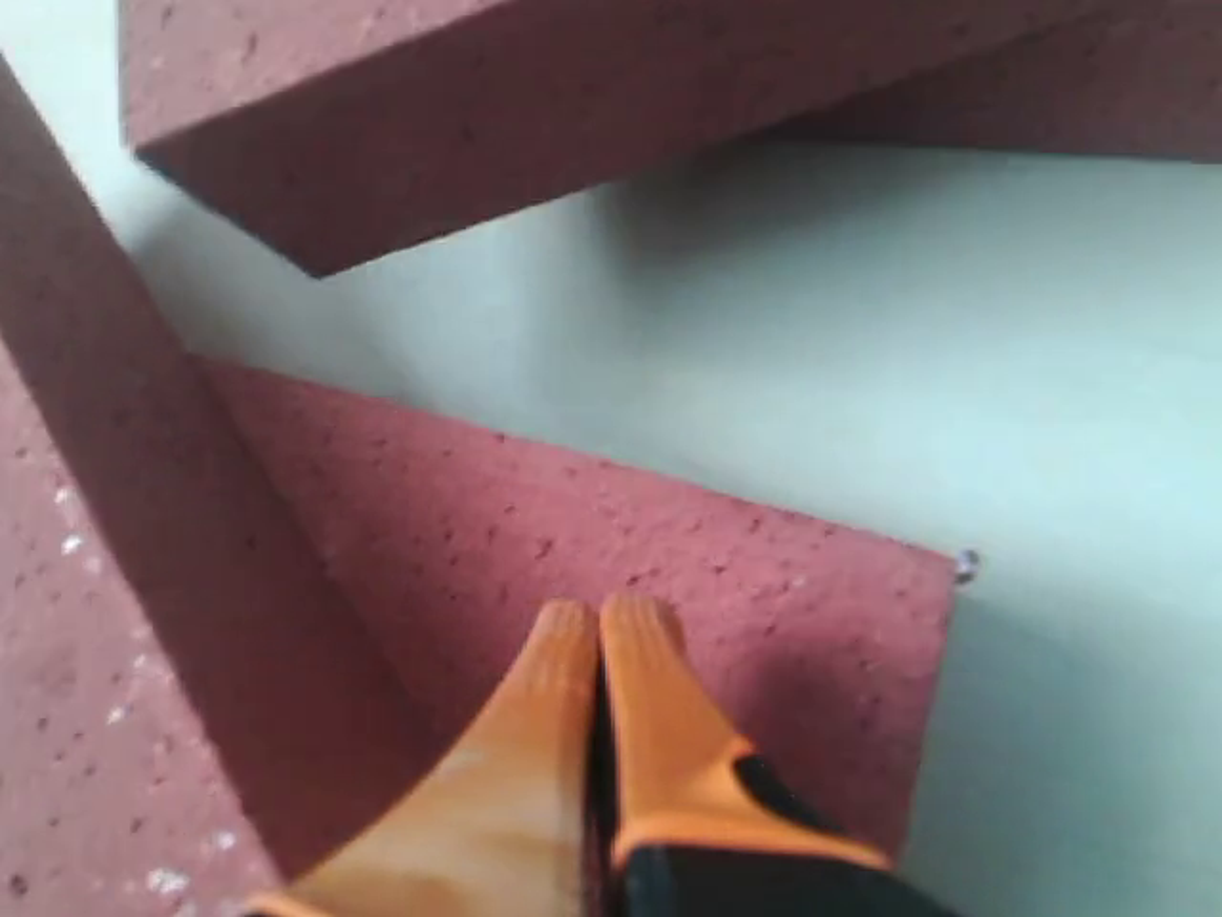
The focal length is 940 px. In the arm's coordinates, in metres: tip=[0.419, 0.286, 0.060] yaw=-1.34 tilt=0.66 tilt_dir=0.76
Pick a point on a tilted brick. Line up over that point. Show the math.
Tilted brick: pixel (96, 669)
Where the gripper would land: (730, 650)
Offset right in the image ≈ -0.056 m
Offset up in the image ≈ -0.001 m
Image right, in the arm's axes = (cos(yaw), sin(yaw)) = (cos(-1.34), sin(-1.34)) = (0.229, -0.973)
Image up, in the arm's axes = (-sin(yaw), cos(yaw)) = (0.973, 0.229)
Move = offset right × image right + offset up × image up = -0.056 × (0.229, -0.973) + (-0.001) × (0.973, 0.229) = (-0.014, 0.054) m
New position = tip + move = (0.419, 0.286) + (-0.014, 0.054) = (0.405, 0.340) m
Length of the move = √((-0.014)² + 0.054²) = 0.056 m
Lined up to begin with (within 0.02 m)? 0.056 ≥ 0.02, so no
